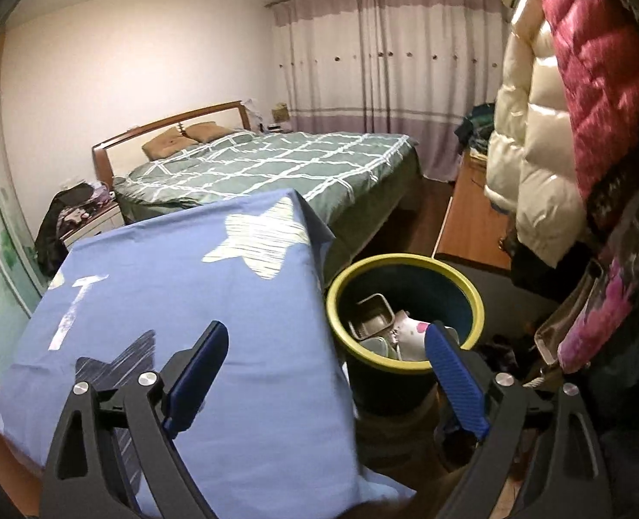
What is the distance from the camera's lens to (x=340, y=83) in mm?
2659

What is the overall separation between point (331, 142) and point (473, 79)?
1786 millimetres

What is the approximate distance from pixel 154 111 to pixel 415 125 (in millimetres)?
2750

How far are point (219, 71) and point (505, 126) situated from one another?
3.209 m

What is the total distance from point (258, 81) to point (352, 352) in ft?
12.014

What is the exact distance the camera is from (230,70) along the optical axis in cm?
248.0

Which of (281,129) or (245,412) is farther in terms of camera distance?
(281,129)

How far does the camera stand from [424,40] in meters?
1.902

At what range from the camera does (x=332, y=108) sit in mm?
2890

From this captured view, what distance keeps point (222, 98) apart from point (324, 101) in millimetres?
1258

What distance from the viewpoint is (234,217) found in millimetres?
513

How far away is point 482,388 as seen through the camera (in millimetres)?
65

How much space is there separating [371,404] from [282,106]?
367.2 cm

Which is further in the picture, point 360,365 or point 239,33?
point 239,33

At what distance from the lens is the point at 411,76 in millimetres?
2211

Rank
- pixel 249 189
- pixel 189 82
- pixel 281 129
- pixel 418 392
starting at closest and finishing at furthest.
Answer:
pixel 418 392 → pixel 249 189 → pixel 189 82 → pixel 281 129

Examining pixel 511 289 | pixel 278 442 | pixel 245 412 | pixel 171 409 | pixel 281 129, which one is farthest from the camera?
pixel 281 129

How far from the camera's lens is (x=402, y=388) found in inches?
13.64

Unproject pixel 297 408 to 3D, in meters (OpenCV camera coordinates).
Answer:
(-0.019, 0.129, 0.203)

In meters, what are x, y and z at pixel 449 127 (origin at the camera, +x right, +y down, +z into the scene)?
(1.367, -1.390, 2.309)

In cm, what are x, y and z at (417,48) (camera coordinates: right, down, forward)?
(102.2, -222.9, 199.4)

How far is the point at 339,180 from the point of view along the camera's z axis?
1.109 meters

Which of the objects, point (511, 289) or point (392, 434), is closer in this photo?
point (392, 434)
